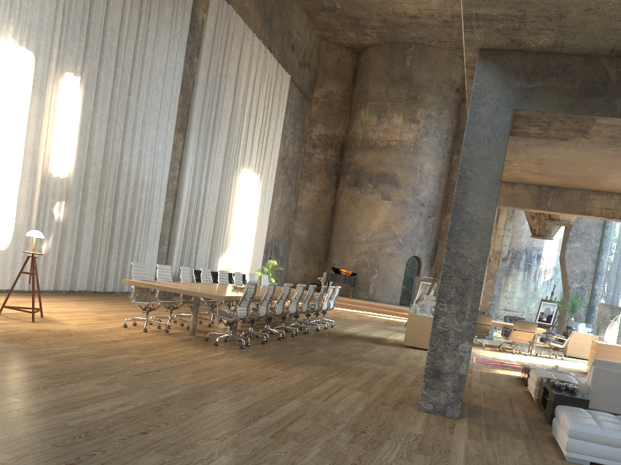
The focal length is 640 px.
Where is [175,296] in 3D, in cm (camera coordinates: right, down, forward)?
(-379, 179, 1781)

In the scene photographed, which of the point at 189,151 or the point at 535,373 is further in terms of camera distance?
the point at 189,151

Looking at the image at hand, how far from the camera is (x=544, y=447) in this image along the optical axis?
5.86 m

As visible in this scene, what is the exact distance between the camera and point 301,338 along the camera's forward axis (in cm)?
1201

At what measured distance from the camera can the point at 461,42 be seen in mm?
27910

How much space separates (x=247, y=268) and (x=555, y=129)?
1772 cm

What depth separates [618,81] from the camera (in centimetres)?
658

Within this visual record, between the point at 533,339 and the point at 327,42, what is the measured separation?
18472mm

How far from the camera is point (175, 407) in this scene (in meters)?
5.28

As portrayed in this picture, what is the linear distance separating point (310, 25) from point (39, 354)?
23850 mm

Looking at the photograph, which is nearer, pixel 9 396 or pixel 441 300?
pixel 9 396

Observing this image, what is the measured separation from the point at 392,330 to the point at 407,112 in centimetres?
1352

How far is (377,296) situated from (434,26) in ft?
36.6

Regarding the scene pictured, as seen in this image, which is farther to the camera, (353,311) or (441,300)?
(353,311)

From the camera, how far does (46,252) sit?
42.2 feet

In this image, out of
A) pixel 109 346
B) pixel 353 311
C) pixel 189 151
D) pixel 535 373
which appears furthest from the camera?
pixel 353 311

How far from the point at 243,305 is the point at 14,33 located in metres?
6.35

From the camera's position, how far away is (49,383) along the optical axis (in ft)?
17.8

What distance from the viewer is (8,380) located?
5336mm

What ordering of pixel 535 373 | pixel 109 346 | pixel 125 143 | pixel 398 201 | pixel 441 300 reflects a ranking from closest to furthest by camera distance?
pixel 441 300
pixel 109 346
pixel 535 373
pixel 125 143
pixel 398 201

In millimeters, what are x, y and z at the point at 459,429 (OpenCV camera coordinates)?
(1461, 1926, 6093)

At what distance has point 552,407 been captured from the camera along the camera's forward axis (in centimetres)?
704

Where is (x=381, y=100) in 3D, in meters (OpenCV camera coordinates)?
(3.10, -5.72, 29.01)
